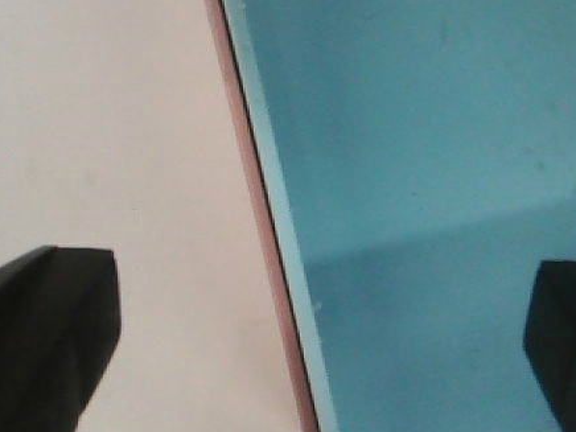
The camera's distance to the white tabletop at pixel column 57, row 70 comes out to 28 cm.
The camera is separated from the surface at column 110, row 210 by 28 cm.
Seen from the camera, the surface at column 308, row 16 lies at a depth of 28 cm.
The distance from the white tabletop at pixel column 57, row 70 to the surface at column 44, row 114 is 2 cm.
